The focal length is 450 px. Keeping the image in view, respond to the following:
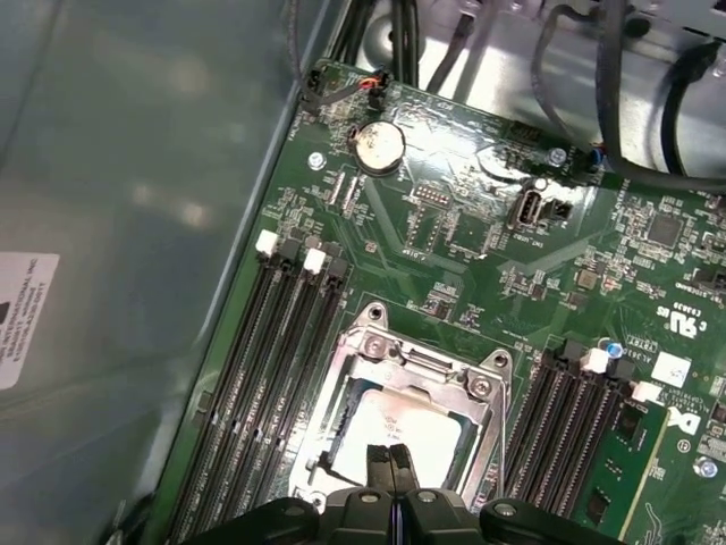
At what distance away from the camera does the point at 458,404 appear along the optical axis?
0.182 metres

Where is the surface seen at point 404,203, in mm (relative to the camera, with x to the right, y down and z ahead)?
(17, -31, 191)

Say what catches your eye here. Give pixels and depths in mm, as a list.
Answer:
- green board [454, 239]: 189 mm
- cpu cover [420, 361]: 184 mm

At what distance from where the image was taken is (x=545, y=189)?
0.180 meters

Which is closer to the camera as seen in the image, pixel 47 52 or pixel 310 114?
pixel 47 52

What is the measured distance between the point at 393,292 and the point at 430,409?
0.165 feet

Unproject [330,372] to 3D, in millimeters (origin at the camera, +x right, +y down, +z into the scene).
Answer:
(-14, 41, 191)

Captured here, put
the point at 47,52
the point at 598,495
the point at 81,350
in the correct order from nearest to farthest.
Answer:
the point at 47,52
the point at 81,350
the point at 598,495

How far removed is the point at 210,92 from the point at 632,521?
226mm

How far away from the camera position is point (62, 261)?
0.095m

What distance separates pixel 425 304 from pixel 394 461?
6.9cm

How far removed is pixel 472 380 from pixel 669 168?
0.125 m

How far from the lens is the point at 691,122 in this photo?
0.642 ft

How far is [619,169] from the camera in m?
0.173

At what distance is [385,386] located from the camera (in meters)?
0.184

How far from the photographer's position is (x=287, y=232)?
19.4 cm

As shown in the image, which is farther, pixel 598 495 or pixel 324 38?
pixel 324 38

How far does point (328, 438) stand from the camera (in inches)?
7.46
